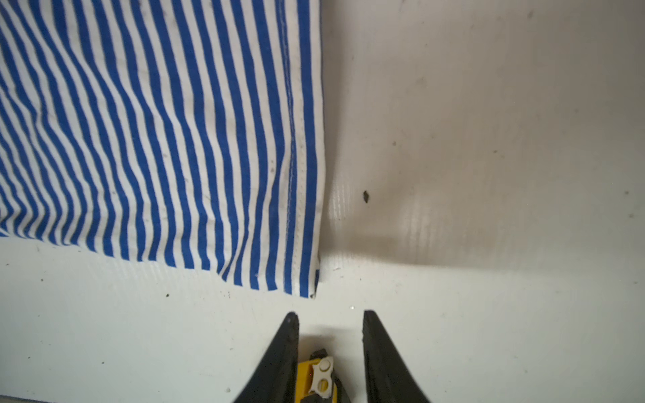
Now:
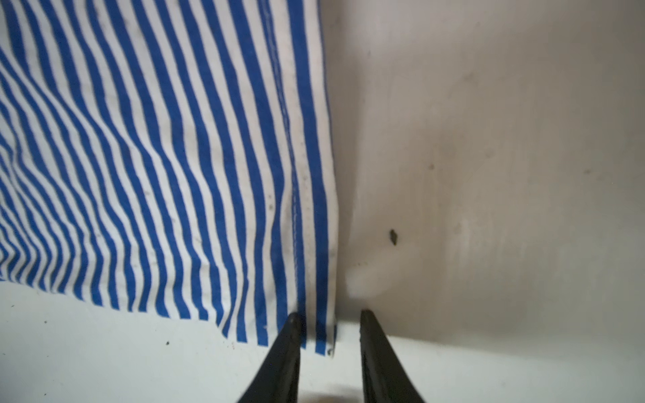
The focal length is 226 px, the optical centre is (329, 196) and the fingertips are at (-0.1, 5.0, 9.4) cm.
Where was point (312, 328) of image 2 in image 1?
[297, 276]
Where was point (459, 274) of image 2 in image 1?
[412, 226]
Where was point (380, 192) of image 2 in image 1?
[357, 161]
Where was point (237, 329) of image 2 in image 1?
[234, 274]
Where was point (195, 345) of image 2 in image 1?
[195, 294]
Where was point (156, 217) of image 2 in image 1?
[171, 177]
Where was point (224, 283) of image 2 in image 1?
[227, 236]
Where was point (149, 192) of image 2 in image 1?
[167, 155]
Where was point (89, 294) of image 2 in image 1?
[101, 245]
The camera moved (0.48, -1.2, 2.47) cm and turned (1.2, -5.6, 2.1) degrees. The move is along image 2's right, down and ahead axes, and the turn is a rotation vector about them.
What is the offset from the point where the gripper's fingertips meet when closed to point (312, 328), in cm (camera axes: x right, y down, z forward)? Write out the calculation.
Same point in image 1: (297, 276)
Lens distortion: small
Corrected for the turn = (297, 276) rotated by (-1.2, 5.6, -2.1) degrees = (322, 281)
Parallax in y = 281 - 328 = -47 px
Pixels from centre = 281 - 196 = 85 px
Depth = (focal length · move down - pixels from centre · move ahead) / parallax = (226 · (-1.2) - 85 · 2.47) / (-47) = (-271.2 - 209.95) / (-47) = -481.15 / (-47) = 10.2 cm
Right of the camera ≈ -0.8 cm
Down from the camera ≈ 5.6 cm
Offset = (right, down, depth) - fingertips = (-0.8, 5.6, 10.2) - (-0.1, 5.0, 9.4) = (-0.7, 0.6, 0.8) cm
Is that point where the fingertips would close? yes
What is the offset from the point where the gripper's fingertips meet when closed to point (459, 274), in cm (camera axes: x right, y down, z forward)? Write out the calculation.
Same point in image 1: (412, 226)
Lens distortion: small
Corrected for the turn = (412, 226) rotated by (-1.2, 5.6, -2.1) degrees = (440, 229)
Parallax in y = 229 - 274 = -45 px
Pixels from centre = 229 - 196 = 33 px
Depth = (focal length · move down - pixels from centre · move ahead) / parallax = (226 · (-1.2) - 33 · 2.47) / (-45) = (-271.2 - 81.51) / (-45) = -352.71 / (-45) = 7.8 cm
Right of the camera ≈ 4.5 cm
Down from the camera ≈ 2.5 cm
Offset = (right, down, depth) - fingertips = (4.5, 2.5, 7.8) - (-0.1, 5.0, 9.4) = (4.6, -2.5, -1.6) cm
Is that point where the fingertips would close? no
